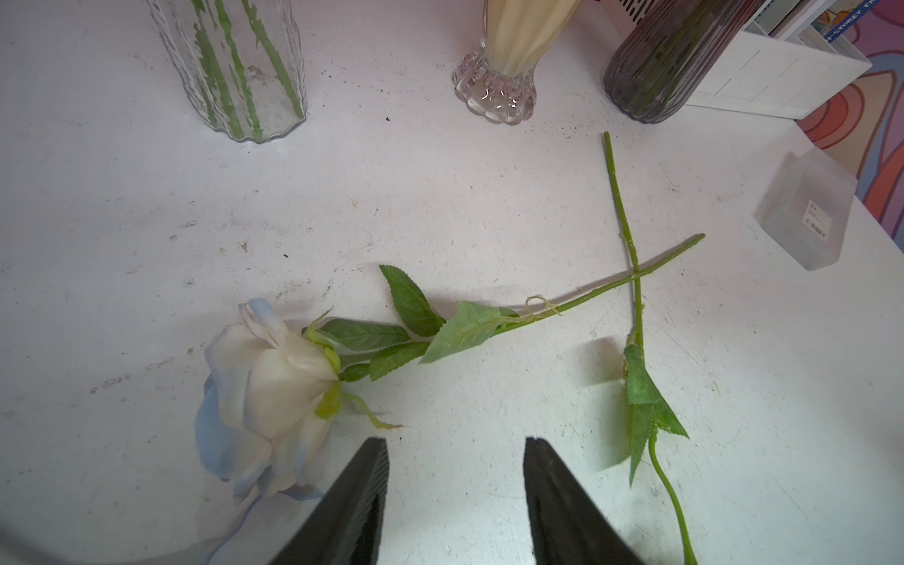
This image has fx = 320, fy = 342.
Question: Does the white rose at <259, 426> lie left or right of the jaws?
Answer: left

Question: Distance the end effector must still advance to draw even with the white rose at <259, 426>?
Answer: 0.020 m

